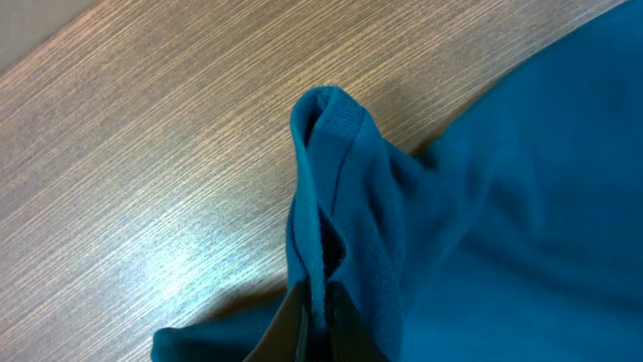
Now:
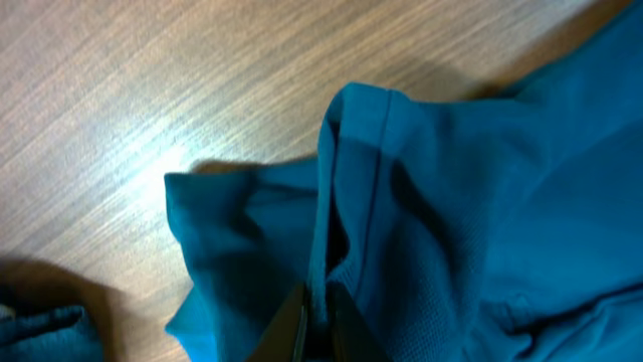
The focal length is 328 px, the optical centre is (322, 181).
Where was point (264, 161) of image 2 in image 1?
hidden
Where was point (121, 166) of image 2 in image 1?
[125, 333]
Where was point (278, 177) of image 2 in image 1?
hidden
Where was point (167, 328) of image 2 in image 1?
out of view
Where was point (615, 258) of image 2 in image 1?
out of view
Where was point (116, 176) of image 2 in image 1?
[119, 343]
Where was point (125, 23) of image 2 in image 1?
[143, 196]
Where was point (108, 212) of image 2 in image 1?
out of view
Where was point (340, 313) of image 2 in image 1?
on the gripper
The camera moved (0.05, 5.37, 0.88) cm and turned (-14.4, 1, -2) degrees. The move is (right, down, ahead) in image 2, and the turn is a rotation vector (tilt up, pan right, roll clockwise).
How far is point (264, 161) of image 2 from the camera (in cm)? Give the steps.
Match in image 1: hidden, so can't triangulate
Depth by eye ≈ 22.4 cm
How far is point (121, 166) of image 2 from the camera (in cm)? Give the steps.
Match in image 1: (125, 333)
Lens distortion: small
Corrected for the turn = (125, 333) rotated by (14.4, -1, 2) degrees = (129, 236)
Parallax in y = 236 − 166 = 70 px
Pixels from centre = 236 − 181 = 55 px
Depth = (focal length × move down − pixels from centre × move ahead) ÷ parallax = (328 × 5.37 − 55 × 0.88) ÷ 70 = (1761.36 − 48.4) ÷ 70 = 1712.96 ÷ 70 = 24.5 cm
